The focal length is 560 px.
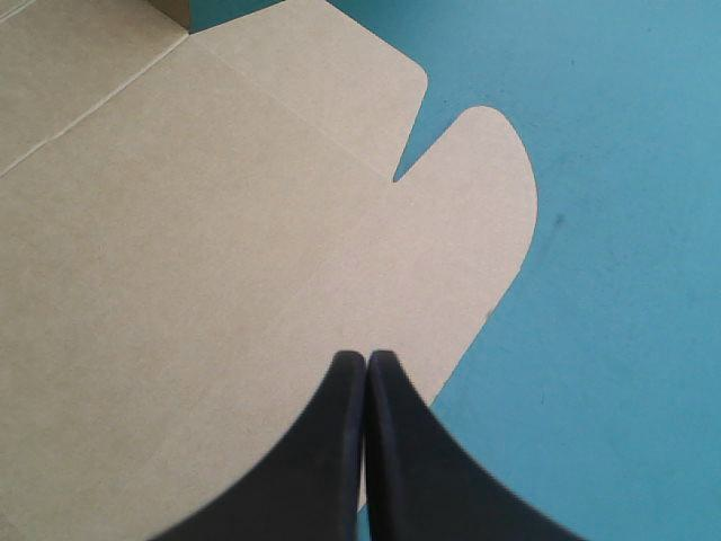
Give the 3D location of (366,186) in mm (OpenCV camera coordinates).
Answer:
(5, -38, 367)

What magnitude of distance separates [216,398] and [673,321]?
28.4 centimetres

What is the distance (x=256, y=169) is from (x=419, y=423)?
0.957 ft

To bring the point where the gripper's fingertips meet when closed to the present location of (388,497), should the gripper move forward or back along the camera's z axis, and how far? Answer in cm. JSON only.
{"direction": "back", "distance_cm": 5.2}

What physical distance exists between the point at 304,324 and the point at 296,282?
26 millimetres

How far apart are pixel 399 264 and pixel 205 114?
16.3cm

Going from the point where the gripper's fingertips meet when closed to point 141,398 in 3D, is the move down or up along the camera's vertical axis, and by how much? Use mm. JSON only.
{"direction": "down", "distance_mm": 49}

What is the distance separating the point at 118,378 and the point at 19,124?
0.574 ft

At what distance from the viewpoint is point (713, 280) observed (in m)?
0.375

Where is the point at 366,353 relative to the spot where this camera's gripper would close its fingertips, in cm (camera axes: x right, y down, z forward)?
(0.3, 3.1, 19.8)

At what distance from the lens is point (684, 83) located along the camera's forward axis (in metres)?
0.446

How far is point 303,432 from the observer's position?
0.279ft

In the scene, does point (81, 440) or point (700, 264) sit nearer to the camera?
point (81, 440)

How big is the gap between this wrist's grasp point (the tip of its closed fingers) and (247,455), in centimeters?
19.5

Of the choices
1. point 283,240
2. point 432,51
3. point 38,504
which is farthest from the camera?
point 432,51

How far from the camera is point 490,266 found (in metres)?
0.356

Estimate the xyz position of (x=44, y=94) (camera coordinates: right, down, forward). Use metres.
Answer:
(-0.201, -0.096, 0.360)

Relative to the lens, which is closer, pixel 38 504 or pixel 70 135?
pixel 38 504

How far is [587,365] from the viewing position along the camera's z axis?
0.337 metres

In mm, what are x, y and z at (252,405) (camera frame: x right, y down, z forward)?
(-57, 87, 301)

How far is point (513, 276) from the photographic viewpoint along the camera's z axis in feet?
1.165

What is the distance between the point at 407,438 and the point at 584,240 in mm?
324

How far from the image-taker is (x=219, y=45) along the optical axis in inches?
15.57

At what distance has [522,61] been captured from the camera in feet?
1.419

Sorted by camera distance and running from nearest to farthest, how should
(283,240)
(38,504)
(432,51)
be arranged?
(38,504) → (283,240) → (432,51)

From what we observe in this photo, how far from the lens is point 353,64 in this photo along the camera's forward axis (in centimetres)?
40.7

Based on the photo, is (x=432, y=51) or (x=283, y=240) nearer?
(x=283, y=240)
